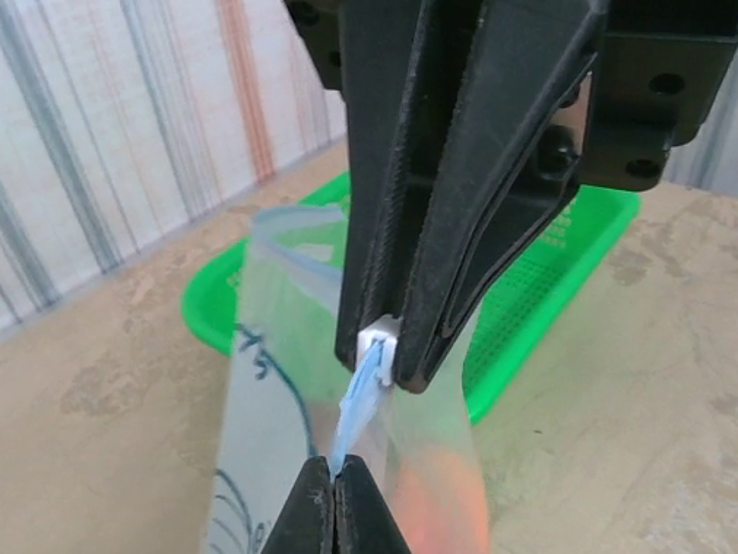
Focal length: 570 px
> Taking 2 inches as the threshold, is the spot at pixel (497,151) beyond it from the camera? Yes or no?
yes
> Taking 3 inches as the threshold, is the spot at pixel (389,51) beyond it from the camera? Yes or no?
yes
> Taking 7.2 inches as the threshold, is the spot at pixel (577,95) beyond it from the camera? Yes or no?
no
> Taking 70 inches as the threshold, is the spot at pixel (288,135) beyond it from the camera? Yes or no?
no
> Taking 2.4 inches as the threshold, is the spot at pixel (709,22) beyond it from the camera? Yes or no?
yes
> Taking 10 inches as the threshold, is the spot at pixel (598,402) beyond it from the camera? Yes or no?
yes
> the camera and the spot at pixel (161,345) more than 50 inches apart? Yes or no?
no
